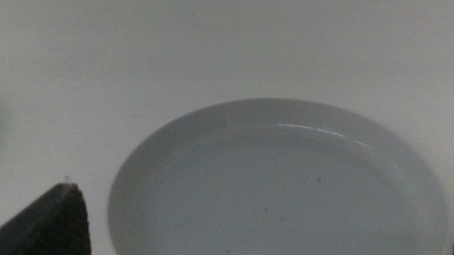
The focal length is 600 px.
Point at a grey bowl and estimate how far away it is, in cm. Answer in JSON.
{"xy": [278, 203], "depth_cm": 35.5}
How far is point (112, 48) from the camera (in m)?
0.51
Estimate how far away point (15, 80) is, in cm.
46.6
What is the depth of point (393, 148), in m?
0.38
